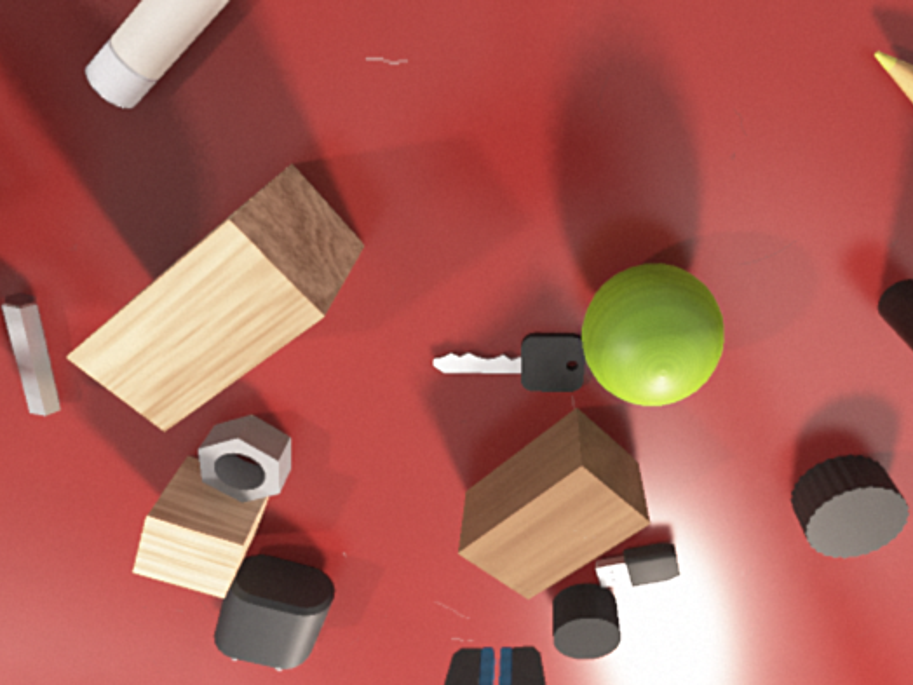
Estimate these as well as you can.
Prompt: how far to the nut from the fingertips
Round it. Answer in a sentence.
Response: The Euclidean distance from the gripper fingertips to the nut is 0.15 meters.

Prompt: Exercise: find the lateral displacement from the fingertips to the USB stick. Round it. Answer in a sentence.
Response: Seen from the wrist camera, the USB stick is offset from the fingertips by 0.05 meters right.

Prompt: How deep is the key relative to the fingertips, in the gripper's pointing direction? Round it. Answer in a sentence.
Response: Along where the gripper points, the separation between its tips and the key is 0.11 meters.

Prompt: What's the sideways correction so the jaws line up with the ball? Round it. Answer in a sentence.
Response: Laterally, the ball lies away from the gripper tips by 0.04 meters right.

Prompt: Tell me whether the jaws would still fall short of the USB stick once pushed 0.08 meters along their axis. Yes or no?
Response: Yes

